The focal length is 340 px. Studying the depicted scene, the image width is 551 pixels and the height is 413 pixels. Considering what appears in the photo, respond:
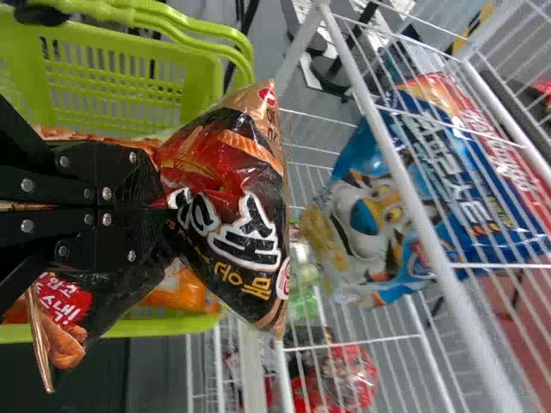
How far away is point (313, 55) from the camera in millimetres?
2364

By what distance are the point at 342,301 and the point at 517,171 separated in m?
0.286

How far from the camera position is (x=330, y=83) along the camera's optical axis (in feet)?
7.231

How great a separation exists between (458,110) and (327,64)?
205.5 cm

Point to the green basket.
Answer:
(129, 82)

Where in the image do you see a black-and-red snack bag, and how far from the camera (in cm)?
(232, 215), 17.8 cm

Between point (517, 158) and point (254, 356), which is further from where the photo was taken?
point (254, 356)

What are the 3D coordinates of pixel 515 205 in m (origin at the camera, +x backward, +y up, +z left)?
(-0.382, -0.001, -0.268)

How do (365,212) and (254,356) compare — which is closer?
(365,212)

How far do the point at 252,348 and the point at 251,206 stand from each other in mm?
590

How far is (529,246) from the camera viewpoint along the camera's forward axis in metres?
0.368

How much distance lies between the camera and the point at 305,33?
438 mm

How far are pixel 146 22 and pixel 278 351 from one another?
37.6 centimetres

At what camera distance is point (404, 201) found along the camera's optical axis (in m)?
0.258

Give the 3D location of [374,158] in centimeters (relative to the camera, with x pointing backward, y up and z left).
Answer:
(-46.8, 6.3, -13.0)

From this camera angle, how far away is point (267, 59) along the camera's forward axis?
217.1 cm

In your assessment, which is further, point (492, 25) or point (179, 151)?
point (492, 25)

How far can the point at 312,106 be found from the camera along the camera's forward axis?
6.762 ft

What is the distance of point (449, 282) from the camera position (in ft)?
0.704
